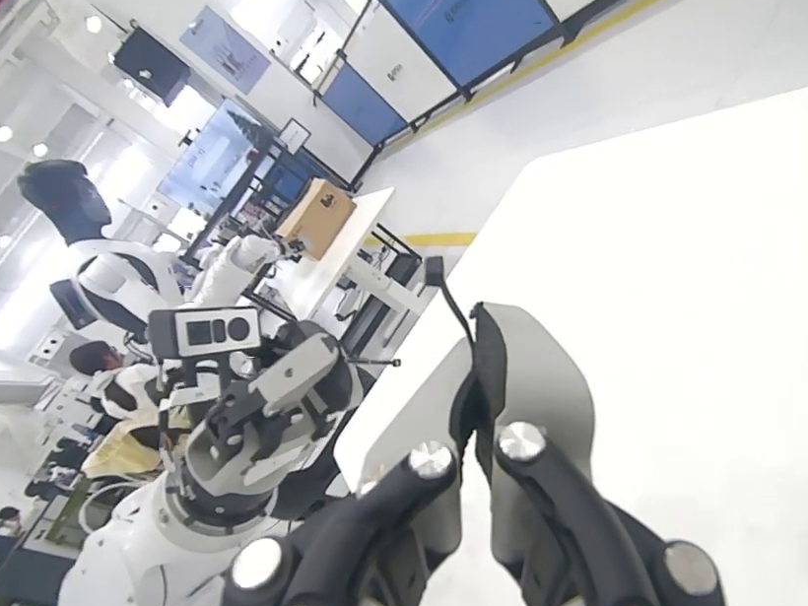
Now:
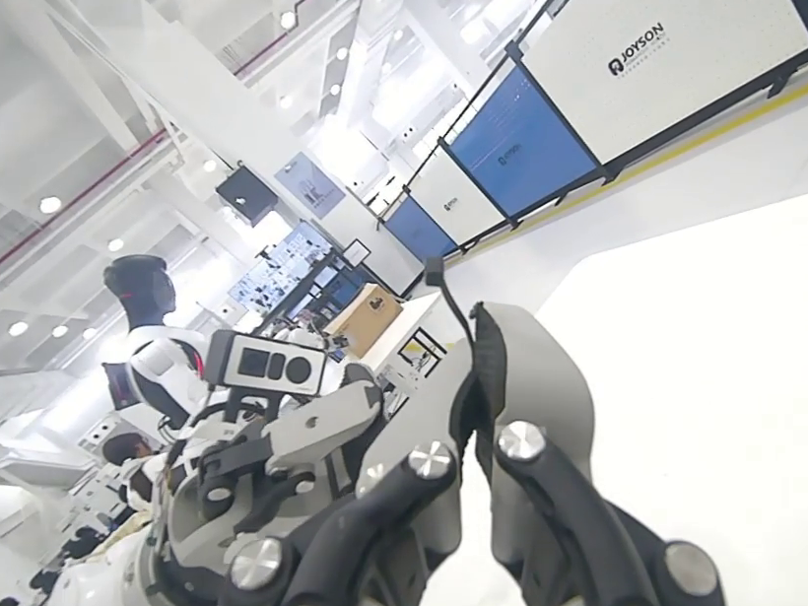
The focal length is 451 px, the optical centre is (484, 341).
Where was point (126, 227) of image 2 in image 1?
[9, 109]
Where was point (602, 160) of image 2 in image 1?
[560, 15]
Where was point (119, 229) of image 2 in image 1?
[1, 112]
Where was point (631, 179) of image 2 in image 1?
[592, 40]
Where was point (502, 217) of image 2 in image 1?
[453, 87]
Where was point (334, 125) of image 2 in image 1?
out of view
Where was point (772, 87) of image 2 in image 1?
out of view
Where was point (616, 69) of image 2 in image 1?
out of view
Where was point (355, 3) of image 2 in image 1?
out of view
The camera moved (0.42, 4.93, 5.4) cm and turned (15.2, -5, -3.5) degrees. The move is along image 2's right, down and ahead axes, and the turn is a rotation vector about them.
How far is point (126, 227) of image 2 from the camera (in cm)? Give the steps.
Same point in image 1: (9, 109)
Lens distortion: too large to triangulate
Estimated depth ≈ 497.9 cm
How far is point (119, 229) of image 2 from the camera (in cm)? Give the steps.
Same point in image 1: (1, 112)
Lens distortion: too large to triangulate
Estimated depth ≈ 495.5 cm
